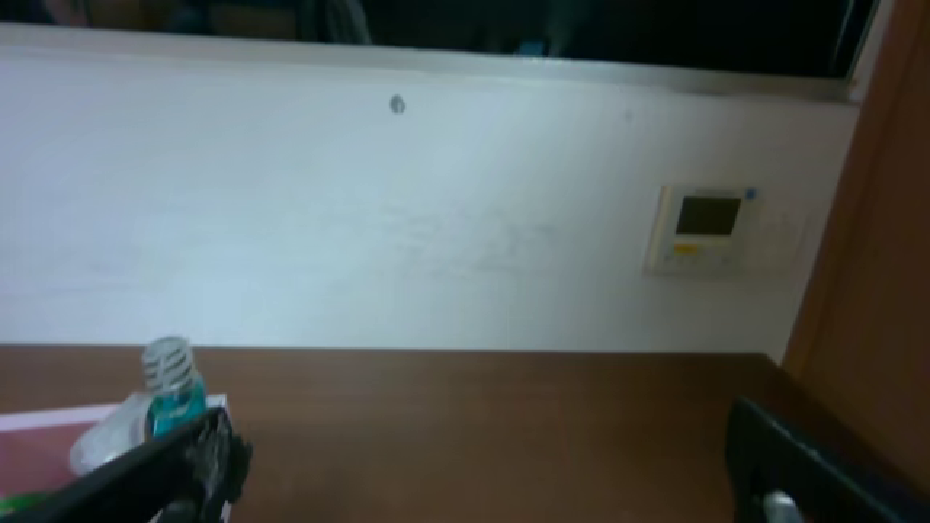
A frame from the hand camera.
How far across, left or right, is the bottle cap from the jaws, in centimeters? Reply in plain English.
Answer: Something like 21.6cm to the left.
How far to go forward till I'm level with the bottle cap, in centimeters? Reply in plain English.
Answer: 19.8cm along the approach axis.
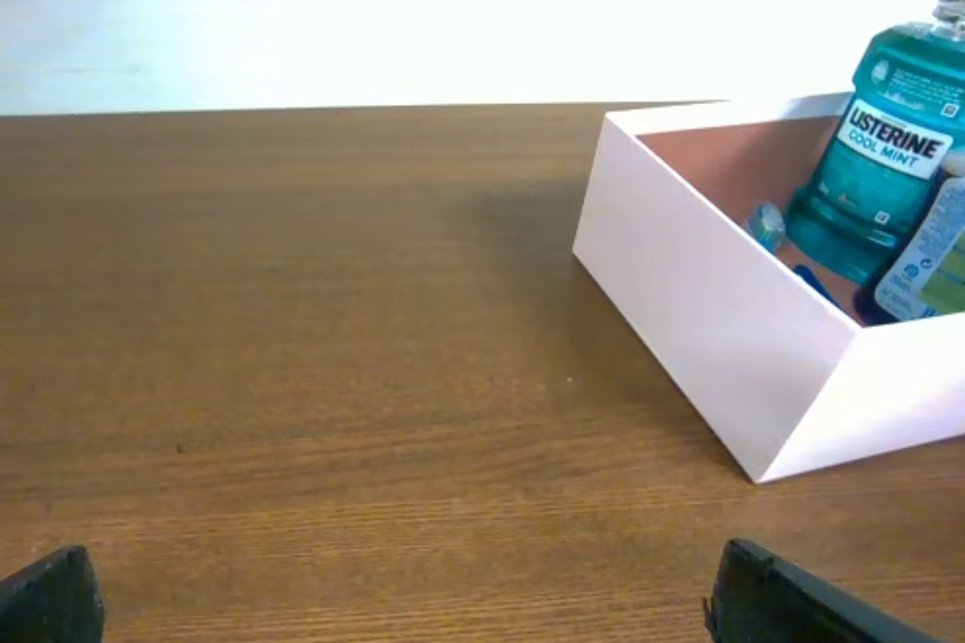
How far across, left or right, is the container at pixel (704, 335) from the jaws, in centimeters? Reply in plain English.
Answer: Something like 14.0cm to the right.
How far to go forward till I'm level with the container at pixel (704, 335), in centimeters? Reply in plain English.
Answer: 20.4cm along the approach axis.
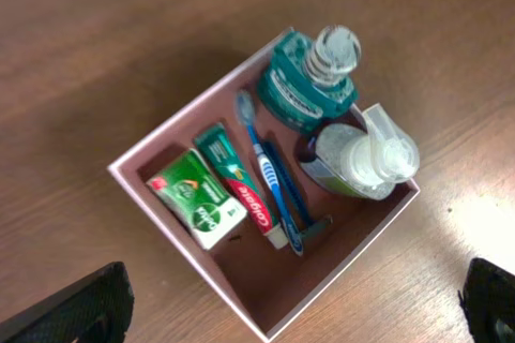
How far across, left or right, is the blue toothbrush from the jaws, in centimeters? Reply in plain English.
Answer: Something like 2.9cm to the left.
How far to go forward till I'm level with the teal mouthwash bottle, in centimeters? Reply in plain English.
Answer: 18.9cm along the approach axis.
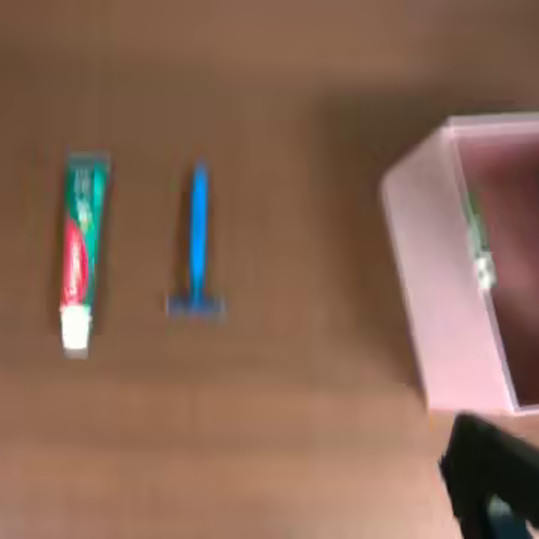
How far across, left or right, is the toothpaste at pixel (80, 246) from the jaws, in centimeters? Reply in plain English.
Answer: Something like 9.7cm to the left.
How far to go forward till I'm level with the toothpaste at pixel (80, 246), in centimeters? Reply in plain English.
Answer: 25.3cm along the approach axis.
